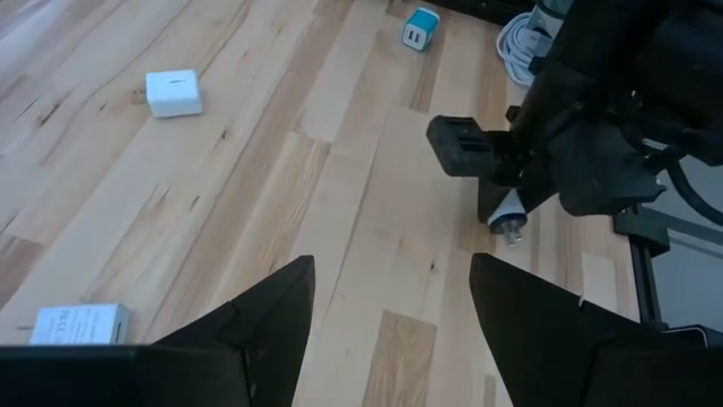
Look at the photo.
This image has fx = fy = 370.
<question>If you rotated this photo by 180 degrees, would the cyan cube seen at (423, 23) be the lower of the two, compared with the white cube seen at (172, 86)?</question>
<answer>yes</answer>
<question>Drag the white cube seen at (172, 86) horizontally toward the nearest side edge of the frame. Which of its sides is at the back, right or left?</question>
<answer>right</answer>
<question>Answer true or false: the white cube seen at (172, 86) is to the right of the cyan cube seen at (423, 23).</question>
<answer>false</answer>
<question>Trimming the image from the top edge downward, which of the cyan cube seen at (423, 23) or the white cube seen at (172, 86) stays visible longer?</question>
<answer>the white cube</answer>
